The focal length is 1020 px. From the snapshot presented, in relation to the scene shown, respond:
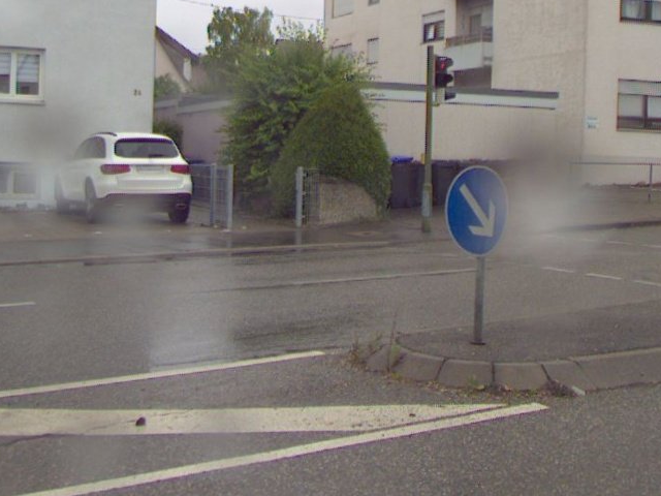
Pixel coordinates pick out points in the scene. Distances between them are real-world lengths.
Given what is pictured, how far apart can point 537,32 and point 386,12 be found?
10559 millimetres

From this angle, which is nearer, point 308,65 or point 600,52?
point 308,65

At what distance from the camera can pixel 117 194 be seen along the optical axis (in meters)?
17.8

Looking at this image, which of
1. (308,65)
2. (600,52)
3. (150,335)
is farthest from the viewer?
(600,52)

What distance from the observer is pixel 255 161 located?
2025 cm

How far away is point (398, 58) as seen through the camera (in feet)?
139

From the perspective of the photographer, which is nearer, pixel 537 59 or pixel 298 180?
pixel 298 180

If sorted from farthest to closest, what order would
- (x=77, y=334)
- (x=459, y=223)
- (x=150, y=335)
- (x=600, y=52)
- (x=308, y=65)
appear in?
(x=600, y=52) → (x=77, y=334) → (x=308, y=65) → (x=150, y=335) → (x=459, y=223)

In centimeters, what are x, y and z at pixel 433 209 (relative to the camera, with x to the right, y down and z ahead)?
(69, -27, 709)

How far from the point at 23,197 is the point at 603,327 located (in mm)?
16595

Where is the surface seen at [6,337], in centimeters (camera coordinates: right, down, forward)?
(-704, 186, 2179)

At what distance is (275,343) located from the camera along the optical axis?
20173mm

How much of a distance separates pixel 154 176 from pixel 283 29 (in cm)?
458

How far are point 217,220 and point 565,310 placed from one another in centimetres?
1045

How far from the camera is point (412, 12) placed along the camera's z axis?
4125 centimetres

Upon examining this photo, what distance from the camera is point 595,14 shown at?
32.4 meters

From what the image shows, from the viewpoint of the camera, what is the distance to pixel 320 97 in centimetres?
1921

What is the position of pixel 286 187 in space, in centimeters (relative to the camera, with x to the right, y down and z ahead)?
(-83, -108, 1873)

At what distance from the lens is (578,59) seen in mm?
32323

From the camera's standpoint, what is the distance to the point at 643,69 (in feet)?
109

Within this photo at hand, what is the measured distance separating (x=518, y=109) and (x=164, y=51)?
45.9 meters

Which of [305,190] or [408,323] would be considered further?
[305,190]

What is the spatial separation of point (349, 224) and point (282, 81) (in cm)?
330
